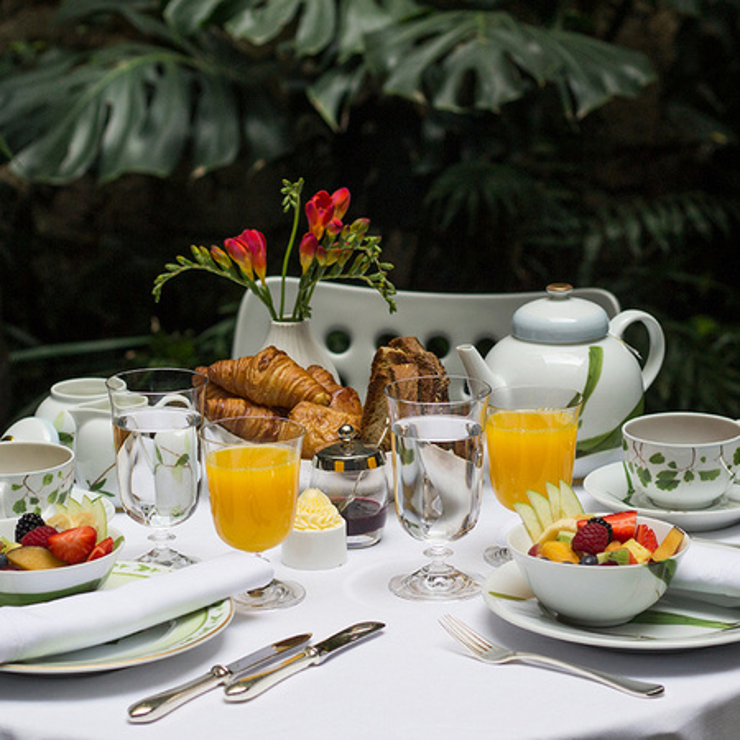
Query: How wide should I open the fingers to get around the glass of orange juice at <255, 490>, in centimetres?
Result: 6.5
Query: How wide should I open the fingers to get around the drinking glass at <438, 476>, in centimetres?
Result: 6.7
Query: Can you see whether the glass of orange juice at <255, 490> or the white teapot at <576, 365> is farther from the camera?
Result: white teapot
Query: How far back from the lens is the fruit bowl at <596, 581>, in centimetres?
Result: 111.3
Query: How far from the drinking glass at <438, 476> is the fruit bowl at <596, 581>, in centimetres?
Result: 15.8
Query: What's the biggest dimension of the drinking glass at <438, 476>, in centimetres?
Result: 16.8
